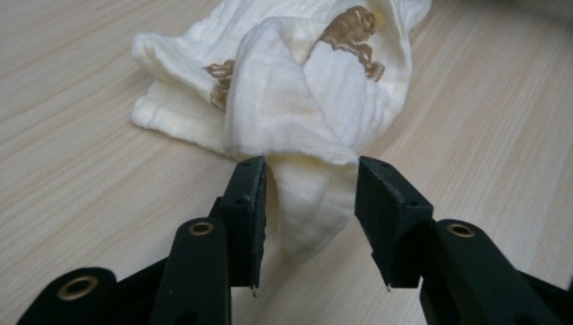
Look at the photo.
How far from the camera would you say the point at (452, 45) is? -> Around 220 mm
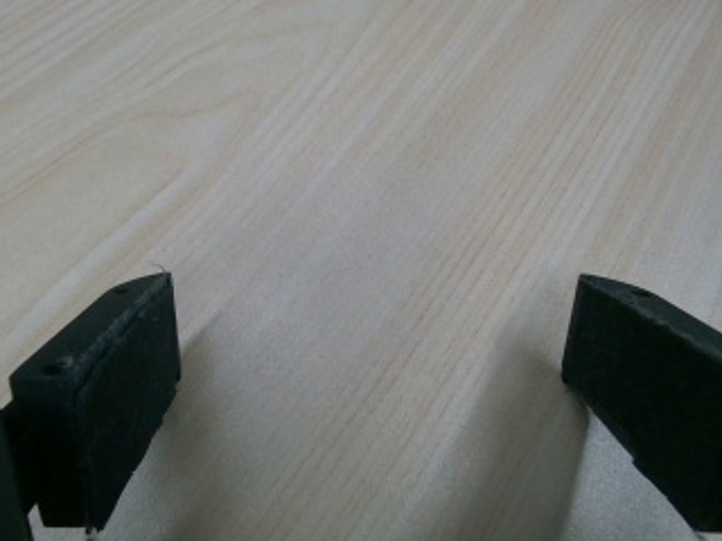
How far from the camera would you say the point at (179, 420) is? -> Around 95 mm
